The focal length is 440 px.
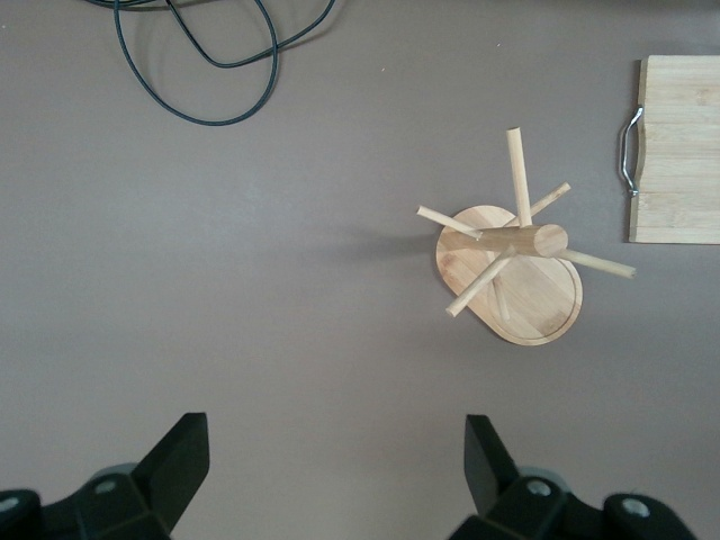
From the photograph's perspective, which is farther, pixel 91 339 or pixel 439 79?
pixel 91 339

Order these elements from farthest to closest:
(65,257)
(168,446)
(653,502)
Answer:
(65,257) > (168,446) > (653,502)

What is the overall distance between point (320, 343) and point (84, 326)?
34.1 cm

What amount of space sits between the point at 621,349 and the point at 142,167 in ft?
2.346

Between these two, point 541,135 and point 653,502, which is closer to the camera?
point 653,502

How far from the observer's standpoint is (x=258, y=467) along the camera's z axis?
63.3 centimetres

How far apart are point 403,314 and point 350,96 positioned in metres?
0.307

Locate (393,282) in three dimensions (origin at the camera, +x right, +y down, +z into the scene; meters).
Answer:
(0.041, 0.011, 0.607)

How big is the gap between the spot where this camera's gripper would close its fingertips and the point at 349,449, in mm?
500

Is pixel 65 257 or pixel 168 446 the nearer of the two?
pixel 168 446

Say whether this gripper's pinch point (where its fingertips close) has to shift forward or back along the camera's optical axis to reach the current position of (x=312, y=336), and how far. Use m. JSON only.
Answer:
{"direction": "forward", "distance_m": 0.451}

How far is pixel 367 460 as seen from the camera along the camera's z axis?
0.628 m

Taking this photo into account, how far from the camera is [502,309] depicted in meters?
0.477

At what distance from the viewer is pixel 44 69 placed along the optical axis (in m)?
0.597

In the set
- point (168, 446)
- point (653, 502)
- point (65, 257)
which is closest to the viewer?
point (653, 502)

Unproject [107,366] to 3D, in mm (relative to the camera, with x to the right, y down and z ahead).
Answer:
(-371, 132, 628)

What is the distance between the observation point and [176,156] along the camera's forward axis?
60.1 cm

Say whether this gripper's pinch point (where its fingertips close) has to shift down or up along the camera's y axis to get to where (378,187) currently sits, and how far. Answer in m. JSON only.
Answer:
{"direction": "up", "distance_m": 0.182}

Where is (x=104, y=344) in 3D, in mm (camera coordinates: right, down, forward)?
(-375, 101, 625)

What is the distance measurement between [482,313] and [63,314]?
59.5cm

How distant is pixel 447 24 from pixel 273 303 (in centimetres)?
44.5

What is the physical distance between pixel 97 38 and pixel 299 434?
2.029 ft

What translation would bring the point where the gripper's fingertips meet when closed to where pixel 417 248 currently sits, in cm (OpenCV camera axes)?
(8.5, -9.9, 43.8)

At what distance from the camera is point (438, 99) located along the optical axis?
1.921ft

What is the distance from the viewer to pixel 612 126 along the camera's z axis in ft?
1.905

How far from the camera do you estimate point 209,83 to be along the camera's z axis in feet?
1.944

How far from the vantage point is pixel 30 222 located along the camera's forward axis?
614 mm
